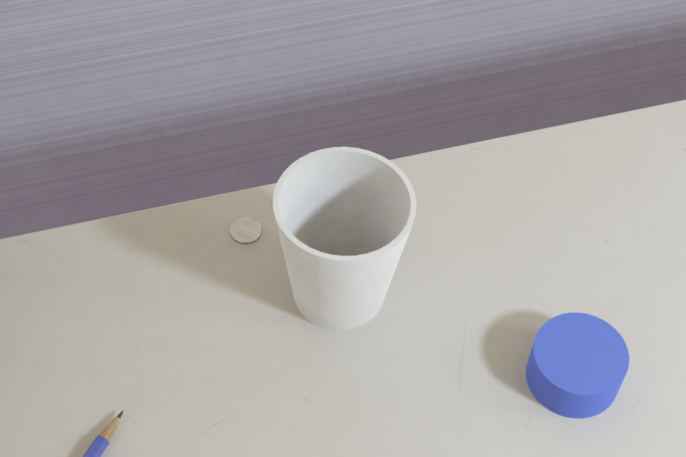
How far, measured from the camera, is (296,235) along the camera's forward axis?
0.701 metres

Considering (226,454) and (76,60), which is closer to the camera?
(226,454)

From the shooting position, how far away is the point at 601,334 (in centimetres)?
68.3

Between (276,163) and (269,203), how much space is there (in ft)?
1.775

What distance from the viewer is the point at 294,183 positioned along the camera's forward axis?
0.675m

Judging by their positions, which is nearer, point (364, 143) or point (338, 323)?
point (338, 323)

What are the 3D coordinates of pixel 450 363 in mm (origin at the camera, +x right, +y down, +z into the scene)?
(61, 77, 699)

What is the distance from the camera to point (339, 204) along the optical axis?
0.706m

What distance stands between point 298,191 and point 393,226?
0.057m

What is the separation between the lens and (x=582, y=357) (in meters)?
0.674

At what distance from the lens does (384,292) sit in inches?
27.32

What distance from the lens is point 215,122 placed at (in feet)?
4.002

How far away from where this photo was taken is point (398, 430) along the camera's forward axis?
0.672m

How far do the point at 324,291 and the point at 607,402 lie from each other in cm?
16.7

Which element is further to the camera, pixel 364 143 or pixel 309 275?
pixel 364 143

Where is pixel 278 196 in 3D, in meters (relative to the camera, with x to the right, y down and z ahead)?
(-0.034, -0.017, 0.656)

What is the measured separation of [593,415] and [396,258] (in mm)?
142
